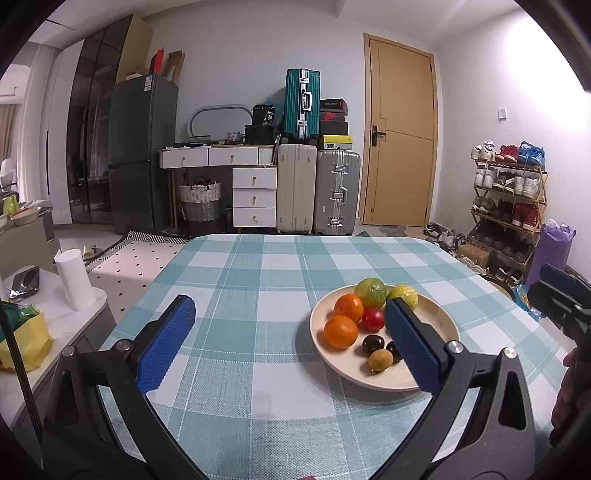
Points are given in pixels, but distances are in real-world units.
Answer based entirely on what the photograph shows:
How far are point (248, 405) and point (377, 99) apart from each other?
270.9cm

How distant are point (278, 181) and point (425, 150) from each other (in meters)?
1.899

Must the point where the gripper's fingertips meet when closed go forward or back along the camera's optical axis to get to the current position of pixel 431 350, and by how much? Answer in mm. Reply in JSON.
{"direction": "back", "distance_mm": 67}

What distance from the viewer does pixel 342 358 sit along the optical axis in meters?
0.248

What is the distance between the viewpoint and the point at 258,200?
73.26 inches

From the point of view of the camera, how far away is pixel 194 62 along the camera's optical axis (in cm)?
180.2

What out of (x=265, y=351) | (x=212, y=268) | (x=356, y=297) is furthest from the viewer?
(x=212, y=268)

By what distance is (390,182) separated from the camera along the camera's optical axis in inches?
95.07

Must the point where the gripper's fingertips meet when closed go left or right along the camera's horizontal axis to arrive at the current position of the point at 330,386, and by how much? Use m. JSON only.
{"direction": "right", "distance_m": 0.046}

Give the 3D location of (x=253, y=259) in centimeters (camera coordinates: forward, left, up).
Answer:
(51.9, 8.3, -6.4)

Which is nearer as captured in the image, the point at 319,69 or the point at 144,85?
the point at 144,85

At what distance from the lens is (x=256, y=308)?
13.90 inches

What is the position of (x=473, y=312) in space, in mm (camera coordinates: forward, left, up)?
(313, -357, -158)

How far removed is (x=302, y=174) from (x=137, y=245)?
1.566 meters

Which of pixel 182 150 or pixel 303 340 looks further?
pixel 182 150

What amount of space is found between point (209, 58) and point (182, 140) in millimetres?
969

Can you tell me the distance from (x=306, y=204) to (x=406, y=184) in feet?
4.672

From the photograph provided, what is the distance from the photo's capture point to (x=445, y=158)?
2282 millimetres

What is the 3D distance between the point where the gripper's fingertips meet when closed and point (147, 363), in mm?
88

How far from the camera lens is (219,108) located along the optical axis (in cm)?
195.7

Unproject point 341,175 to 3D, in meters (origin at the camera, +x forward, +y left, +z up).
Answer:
(1.756, -0.411, 0.445)

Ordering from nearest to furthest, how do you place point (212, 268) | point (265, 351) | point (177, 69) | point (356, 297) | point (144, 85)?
1. point (265, 351)
2. point (356, 297)
3. point (212, 268)
4. point (144, 85)
5. point (177, 69)

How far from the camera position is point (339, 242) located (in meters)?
0.650

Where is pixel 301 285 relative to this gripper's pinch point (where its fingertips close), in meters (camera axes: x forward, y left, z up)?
(0.299, -0.023, -0.069)

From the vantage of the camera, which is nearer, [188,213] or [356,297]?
[356,297]

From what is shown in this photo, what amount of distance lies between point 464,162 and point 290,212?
6.822 ft

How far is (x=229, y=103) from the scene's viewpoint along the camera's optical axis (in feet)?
6.470
